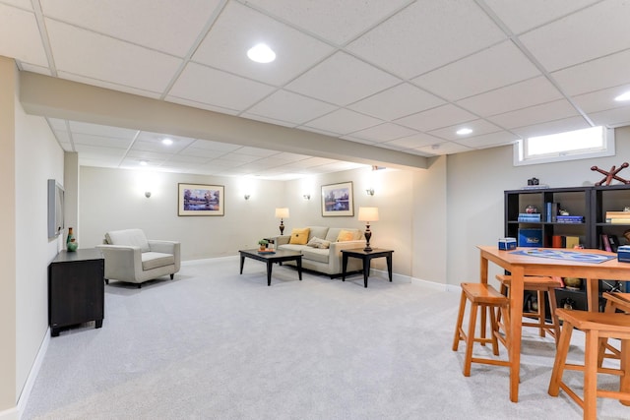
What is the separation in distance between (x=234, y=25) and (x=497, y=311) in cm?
322

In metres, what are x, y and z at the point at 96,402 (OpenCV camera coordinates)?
(-1.44, 1.28, 2.01)

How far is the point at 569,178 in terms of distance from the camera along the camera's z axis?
12.1 ft

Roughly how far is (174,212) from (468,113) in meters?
6.40

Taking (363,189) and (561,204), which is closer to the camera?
(561,204)

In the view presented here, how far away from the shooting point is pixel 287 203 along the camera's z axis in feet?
28.8

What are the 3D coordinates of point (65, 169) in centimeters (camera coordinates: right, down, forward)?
(-387, -63, 472)

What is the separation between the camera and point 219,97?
254 cm

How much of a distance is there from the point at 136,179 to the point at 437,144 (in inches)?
240

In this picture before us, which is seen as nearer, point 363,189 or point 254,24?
point 254,24

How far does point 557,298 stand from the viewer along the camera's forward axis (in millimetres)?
3664

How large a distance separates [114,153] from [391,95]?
15.0ft

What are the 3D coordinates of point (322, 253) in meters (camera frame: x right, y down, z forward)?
(0.14, 0.83, 5.81)

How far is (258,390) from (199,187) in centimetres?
607

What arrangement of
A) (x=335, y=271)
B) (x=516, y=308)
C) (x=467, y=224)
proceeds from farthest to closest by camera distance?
(x=335, y=271) > (x=467, y=224) > (x=516, y=308)

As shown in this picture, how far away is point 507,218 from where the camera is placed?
3932 millimetres

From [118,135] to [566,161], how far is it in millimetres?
5539

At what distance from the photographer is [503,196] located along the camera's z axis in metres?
4.24

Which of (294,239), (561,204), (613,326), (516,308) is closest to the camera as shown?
(613,326)

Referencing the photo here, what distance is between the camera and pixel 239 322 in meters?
3.47

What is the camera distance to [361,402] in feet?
6.56

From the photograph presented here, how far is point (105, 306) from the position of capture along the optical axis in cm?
402
